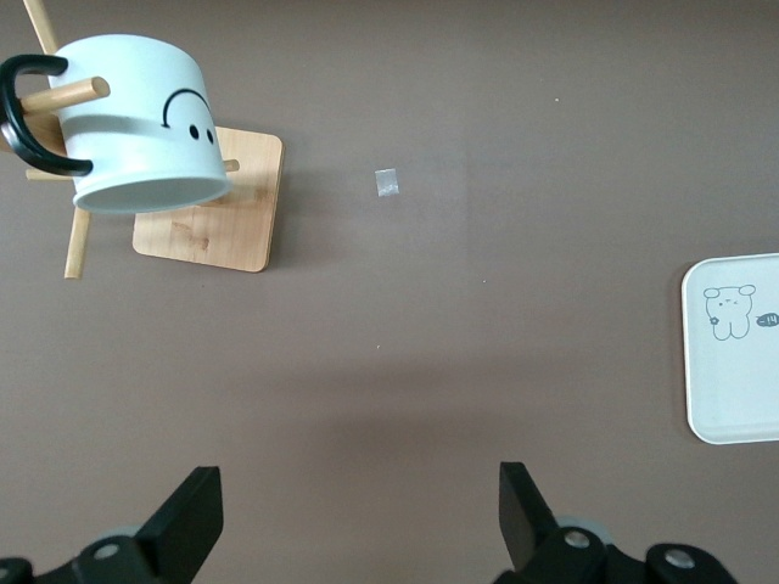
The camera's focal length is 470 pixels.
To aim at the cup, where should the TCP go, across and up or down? 13 centimetres left, 14 centimetres up
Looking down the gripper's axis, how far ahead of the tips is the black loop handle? 8 centimetres
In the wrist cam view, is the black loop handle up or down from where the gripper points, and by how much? 13 centimetres up
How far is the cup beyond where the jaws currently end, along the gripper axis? 11 centimetres
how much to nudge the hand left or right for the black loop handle 17 centimetres left
